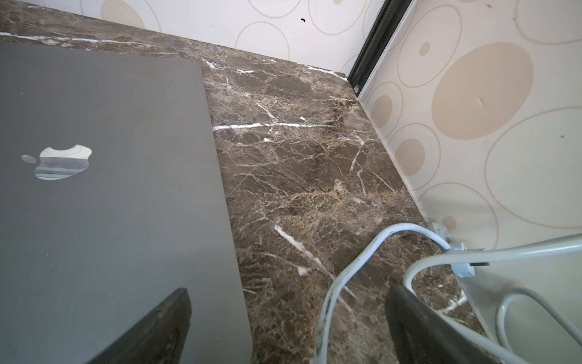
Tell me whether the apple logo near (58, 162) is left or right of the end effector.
Left.
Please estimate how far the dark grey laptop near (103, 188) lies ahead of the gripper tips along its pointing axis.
6.5 cm.
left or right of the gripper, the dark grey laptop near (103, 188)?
Left.
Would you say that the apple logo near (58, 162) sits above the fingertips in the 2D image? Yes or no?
Yes.
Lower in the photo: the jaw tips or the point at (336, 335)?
The point at (336, 335).
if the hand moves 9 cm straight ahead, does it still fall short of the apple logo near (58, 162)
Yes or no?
No.
